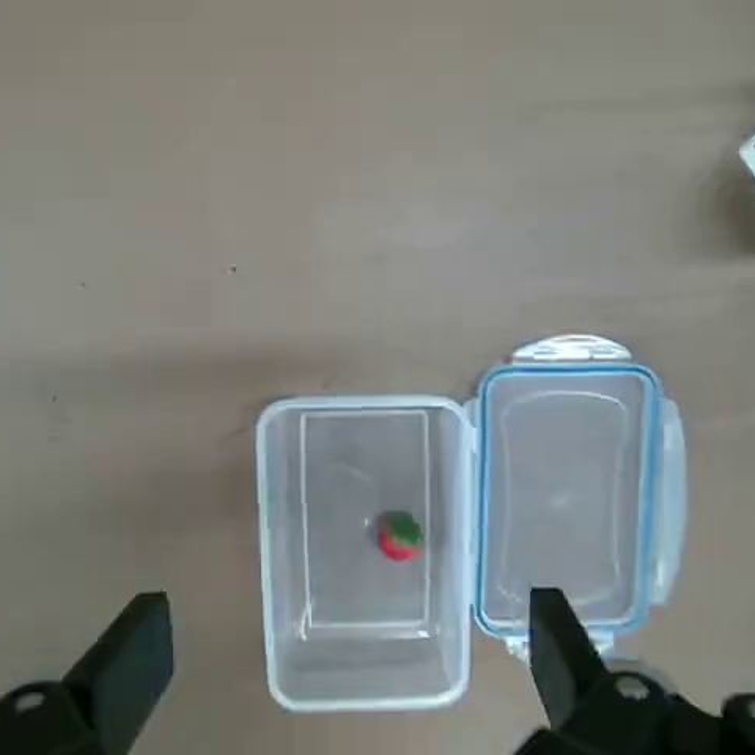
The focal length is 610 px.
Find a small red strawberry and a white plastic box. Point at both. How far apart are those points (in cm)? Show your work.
Small red strawberry: at (398, 534), depth: about 43.0 cm
White plastic box: at (546, 483), depth: about 44.2 cm
Offset in the image plane: about 11.3 cm
Depth offset = 44.2 - 43.0 = 1.2 cm
Distance = sqrt(offset in the image plane^2 + depth offset^2) = sqrt(11.3^2 + 1.2^2) = 11.4 cm
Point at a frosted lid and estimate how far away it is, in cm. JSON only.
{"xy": [570, 431], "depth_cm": 43.7}
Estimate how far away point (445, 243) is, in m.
0.42
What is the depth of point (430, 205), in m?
0.41
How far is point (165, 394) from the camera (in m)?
0.42
